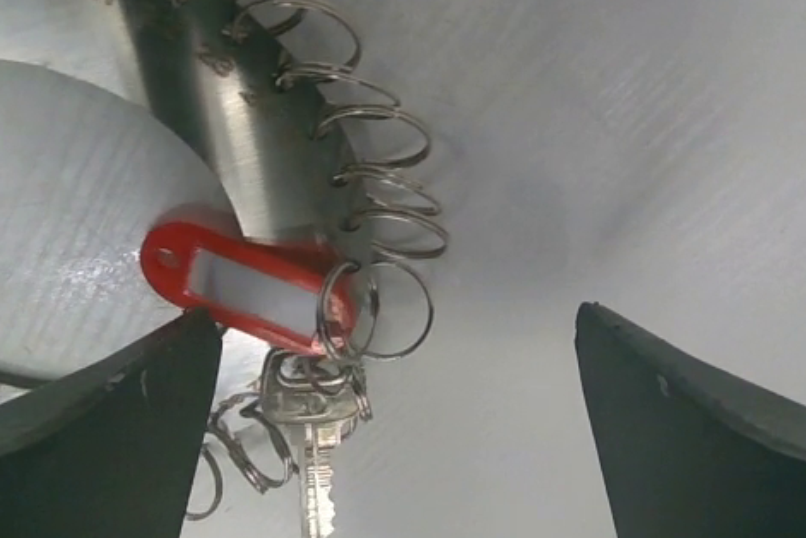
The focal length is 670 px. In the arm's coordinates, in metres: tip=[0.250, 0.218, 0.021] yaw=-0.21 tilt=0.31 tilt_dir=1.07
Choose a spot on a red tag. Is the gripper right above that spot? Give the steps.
Red tag: pixel (238, 280)
Spot straight below the gripper: (392, 289)
Error right in the picture ≈ -0.034 m
Error up in the picture ≈ 0.013 m
Picture right, in the arm's axes = (cos(yaw), sin(yaw)) = (cos(-0.21), sin(-0.21)) = (0.978, -0.208)
Picture up, in the arm's axes = (-sin(yaw), cos(yaw)) = (0.208, 0.978)
Move = error right × picture right + error up × picture up = -0.034 × (0.978, -0.208) + 0.013 × (0.208, 0.978) = (-0.031, 0.020) m
Target = tip + move = (0.250, 0.218) + (-0.031, 0.020) = (0.219, 0.238) m
Length of the move = √((-0.031)² + 0.020²) = 0.037 m
Lined up (within 0.02 m)? 0.037 ≥ 0.02, so no
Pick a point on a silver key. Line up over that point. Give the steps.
Silver key: pixel (308, 480)
Spot straight below the gripper: (392, 289)
Error right in the picture ≈ -0.025 m
Error up in the picture ≈ -0.057 m
Picture right, in the arm's axes = (cos(yaw), sin(yaw)) = (cos(-0.21), sin(-0.21)) = (0.978, -0.208)
Picture up, in the arm's axes = (-sin(yaw), cos(yaw)) = (0.208, 0.978)
Move = error right × picture right + error up × picture up = -0.025 × (0.978, -0.208) + (-0.057) × (0.208, 0.978) = (-0.036, -0.051) m
Target = tip + move = (0.250, 0.218) + (-0.036, -0.051) = (0.214, 0.167) m
Length of the move = √((-0.036)² + (-0.051)²) = 0.062 m
Lined up before the move (within 0.02 m)? 0.062 ≥ 0.02, so no
